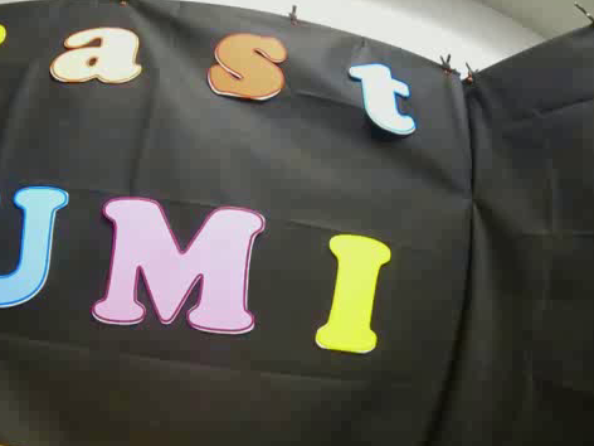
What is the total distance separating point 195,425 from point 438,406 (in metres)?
0.640

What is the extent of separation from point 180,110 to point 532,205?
3.006 ft

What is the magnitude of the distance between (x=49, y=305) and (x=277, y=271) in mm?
502

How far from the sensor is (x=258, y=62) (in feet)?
3.374

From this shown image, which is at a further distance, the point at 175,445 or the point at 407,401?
the point at 407,401

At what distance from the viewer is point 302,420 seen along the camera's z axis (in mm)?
837

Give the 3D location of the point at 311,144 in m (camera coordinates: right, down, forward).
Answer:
(0.042, -0.223, 1.004)

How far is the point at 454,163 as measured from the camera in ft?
3.740

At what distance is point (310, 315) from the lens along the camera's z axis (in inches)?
35.36

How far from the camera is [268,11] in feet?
3.602

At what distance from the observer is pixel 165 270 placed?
82.6 centimetres

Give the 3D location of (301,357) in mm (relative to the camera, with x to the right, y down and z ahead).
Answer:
(17, 335, 870)

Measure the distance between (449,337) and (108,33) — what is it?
1.278m

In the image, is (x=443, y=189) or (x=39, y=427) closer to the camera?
(x=39, y=427)

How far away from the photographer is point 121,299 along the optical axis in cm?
78.3

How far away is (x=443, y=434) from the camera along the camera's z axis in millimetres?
915

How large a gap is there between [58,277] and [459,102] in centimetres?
127.4

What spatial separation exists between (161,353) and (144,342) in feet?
0.153

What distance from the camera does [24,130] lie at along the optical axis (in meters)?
0.806

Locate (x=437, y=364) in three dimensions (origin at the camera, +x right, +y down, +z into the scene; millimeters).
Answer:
(382, 390, 975)

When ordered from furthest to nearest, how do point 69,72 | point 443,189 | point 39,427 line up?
1. point 443,189
2. point 69,72
3. point 39,427

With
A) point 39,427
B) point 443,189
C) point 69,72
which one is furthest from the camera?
point 443,189

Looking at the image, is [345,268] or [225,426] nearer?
[225,426]
